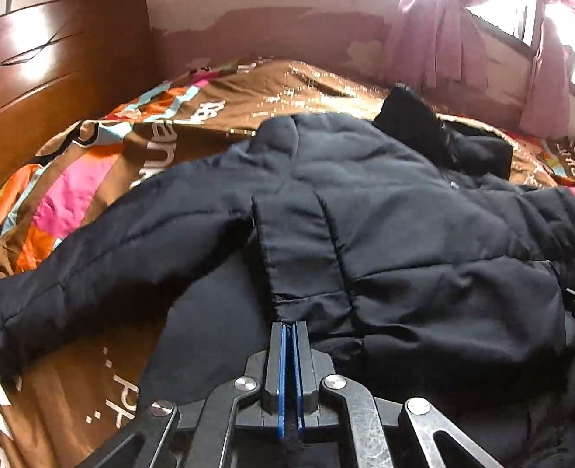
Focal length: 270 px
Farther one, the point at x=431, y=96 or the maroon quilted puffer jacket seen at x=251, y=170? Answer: No maroon quilted puffer jacket in this image.
farther from camera: the point at x=159, y=157 or the point at x=247, y=64? Answer: The point at x=247, y=64.
Please compare the large dark navy padded jacket seen at x=401, y=219 and the point at x=380, y=326 and say which is nearer to the camera. Answer: The point at x=380, y=326.
